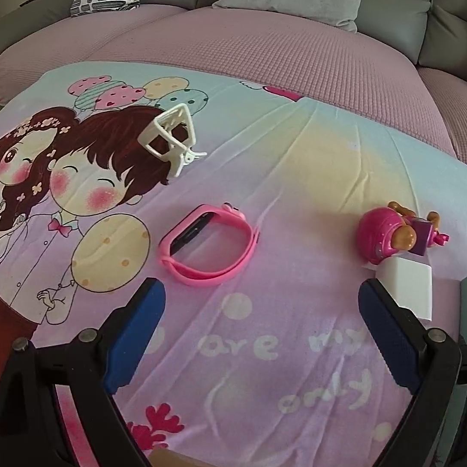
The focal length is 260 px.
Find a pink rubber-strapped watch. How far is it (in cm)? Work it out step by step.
Pixel: (202, 215)
Endpoints: (177, 279), (242, 213)
Size in the image = √((242 - 177)² + (279 - 213)²) = 93 px
True size ≈ 6.1 cm
Depth = focal length · true size / size in the image = 260 · 6.1 / 93 = 17.1 cm
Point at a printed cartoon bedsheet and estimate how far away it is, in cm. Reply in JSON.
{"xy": [264, 370], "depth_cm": 13.6}
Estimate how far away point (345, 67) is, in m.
0.394
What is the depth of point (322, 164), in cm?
23.3
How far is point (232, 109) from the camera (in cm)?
26.7
